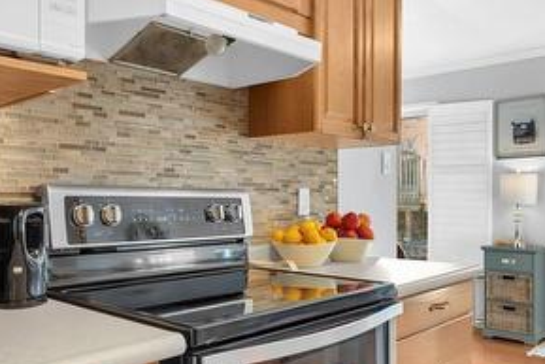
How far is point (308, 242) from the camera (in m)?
2.008
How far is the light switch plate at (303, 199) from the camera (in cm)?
233.1
